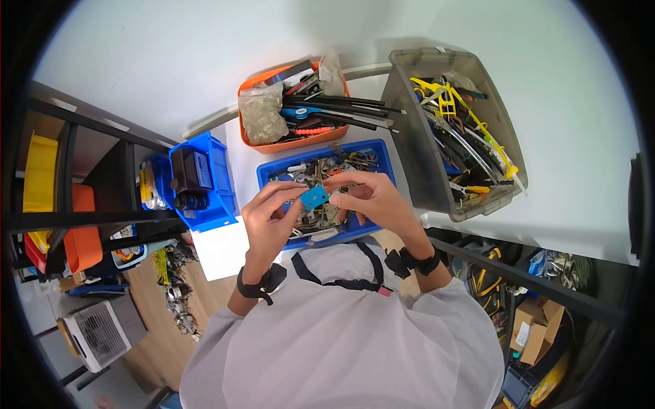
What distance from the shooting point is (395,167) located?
73.3 cm

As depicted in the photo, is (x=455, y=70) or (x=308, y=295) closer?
(x=308, y=295)

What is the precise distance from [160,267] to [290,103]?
179.4cm

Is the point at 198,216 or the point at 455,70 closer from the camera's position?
the point at 455,70

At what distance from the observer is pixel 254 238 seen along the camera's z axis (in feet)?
0.94

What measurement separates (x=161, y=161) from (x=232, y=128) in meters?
0.44

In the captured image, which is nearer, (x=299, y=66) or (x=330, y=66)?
(x=330, y=66)

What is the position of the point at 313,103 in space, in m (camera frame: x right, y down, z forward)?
(-0.036, -0.331, 0.613)

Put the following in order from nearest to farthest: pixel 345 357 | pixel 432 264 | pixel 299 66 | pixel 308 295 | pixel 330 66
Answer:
pixel 345 357
pixel 432 264
pixel 308 295
pixel 330 66
pixel 299 66

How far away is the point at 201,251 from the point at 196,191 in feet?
0.80

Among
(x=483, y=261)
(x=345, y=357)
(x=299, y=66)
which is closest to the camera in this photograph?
(x=345, y=357)

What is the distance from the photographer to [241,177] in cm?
73.7

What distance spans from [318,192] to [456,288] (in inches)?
12.88

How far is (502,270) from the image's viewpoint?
0.53 m

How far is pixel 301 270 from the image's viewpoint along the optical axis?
51.6 cm

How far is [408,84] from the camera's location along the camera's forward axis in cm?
43.3

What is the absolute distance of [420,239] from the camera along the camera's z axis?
0.980 ft

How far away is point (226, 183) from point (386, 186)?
62.3 cm

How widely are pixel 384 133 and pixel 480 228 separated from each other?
2.057 feet

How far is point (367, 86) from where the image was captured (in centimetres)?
71.9

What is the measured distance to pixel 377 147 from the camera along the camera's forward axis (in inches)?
26.91

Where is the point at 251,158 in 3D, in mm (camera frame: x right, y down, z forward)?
(-279, -182, 745)

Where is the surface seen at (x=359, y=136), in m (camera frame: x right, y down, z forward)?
(0.124, -0.254, 0.723)
